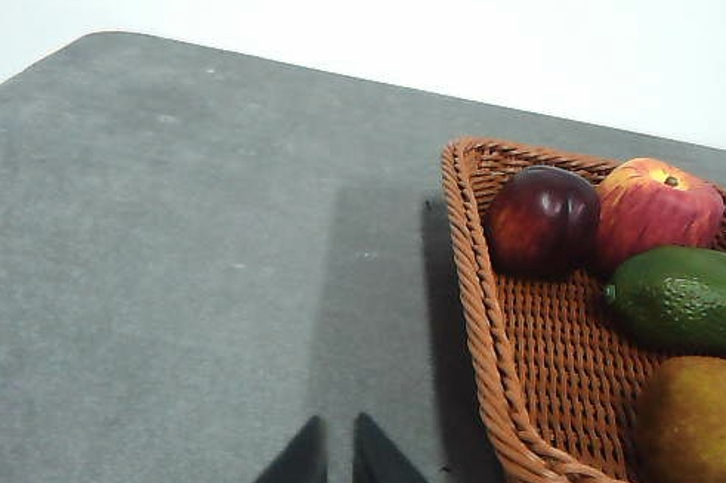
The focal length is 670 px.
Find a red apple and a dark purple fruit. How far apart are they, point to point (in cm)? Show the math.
Red apple: pixel (657, 209), depth ≈ 36.7 cm
Dark purple fruit: pixel (544, 219), depth ≈ 36.5 cm
Gap in the image plane ≈ 6.2 cm
Depth gap = 36.7 - 36.5 = 0.2 cm
Distance = √(gap in the image plane² + depth gap²) = √(6.2² + 0.2²) = 6.2 cm
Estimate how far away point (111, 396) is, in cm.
27.4
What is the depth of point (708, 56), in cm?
67.8
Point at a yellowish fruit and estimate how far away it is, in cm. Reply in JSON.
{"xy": [717, 432], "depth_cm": 24.7}
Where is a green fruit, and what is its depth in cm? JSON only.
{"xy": [688, 297], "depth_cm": 33.0}
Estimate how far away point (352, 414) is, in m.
0.290
